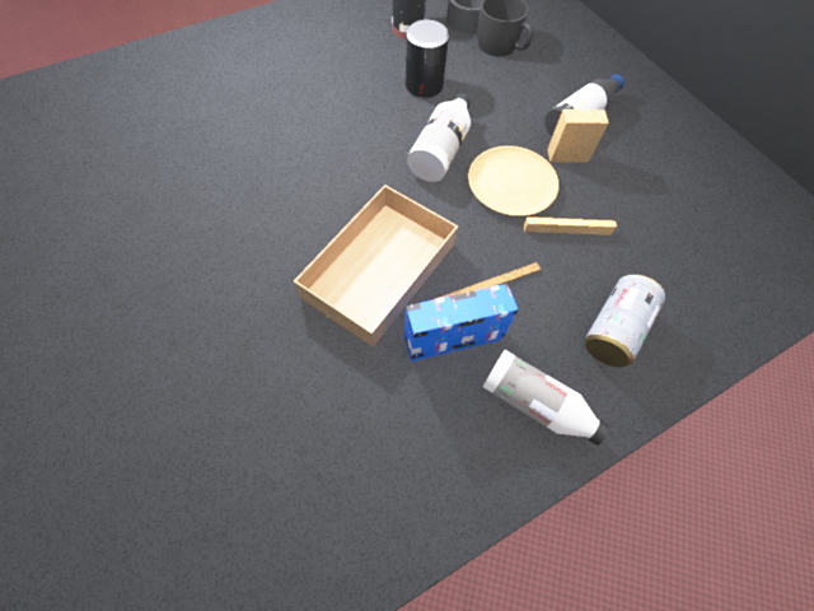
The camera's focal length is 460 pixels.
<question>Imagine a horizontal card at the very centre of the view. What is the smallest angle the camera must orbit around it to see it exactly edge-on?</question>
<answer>63°</answer>
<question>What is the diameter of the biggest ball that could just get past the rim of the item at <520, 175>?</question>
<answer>146 millimetres</answer>
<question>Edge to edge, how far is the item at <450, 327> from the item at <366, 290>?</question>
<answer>27 millimetres</answer>
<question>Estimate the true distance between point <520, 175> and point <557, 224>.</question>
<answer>127 millimetres</answer>
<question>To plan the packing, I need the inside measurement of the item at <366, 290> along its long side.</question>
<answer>211 millimetres</answer>
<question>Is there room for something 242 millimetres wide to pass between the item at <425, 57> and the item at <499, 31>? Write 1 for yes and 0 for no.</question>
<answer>0</answer>
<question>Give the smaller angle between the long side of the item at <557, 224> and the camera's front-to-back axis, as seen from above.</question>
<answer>89°</answer>
